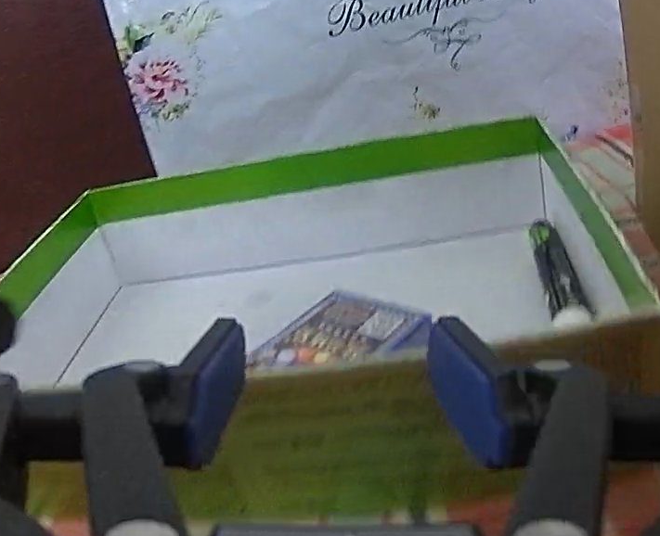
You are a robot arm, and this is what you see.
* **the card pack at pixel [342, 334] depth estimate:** 30.2 cm
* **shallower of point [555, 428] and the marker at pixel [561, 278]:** point [555, 428]
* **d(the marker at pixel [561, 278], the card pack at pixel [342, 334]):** 10.0 cm
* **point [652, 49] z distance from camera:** 27.1 cm
